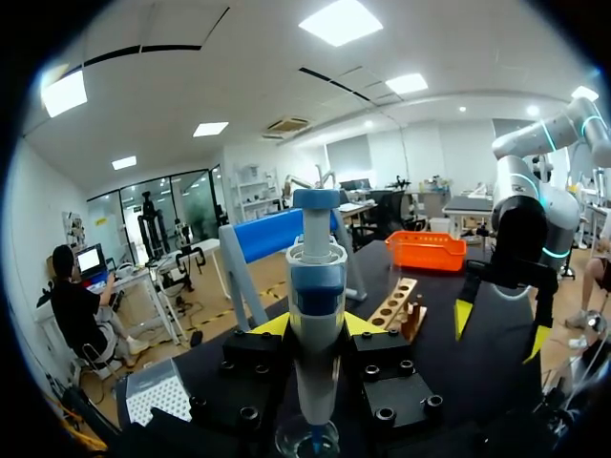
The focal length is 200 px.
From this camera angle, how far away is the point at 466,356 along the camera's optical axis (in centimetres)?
24.5

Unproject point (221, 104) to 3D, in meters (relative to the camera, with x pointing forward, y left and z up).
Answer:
(2.332, 1.414, 2.028)

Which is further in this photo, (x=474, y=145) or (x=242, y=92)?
(x=474, y=145)

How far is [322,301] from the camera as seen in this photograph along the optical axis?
97 millimetres

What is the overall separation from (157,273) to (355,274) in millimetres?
1563

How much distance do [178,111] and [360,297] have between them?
3.28 meters

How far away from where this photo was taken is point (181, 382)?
9.39 inches

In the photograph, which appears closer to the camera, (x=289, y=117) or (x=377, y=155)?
(x=289, y=117)

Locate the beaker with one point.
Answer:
(306, 441)

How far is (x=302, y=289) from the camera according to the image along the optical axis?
0.312ft

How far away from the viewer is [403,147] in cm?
470.2

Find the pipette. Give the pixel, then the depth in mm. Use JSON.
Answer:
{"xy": [314, 306], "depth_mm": 98}

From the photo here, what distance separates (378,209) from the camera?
91.18 inches

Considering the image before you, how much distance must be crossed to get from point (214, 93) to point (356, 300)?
2.94 metres

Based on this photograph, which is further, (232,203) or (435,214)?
(232,203)

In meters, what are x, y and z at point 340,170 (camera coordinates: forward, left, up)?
(6.295, -0.837, 2.212)

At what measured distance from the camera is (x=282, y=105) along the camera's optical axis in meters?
2.95

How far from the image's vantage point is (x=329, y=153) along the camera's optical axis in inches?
250.93

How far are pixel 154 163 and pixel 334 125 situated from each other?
4.64 m
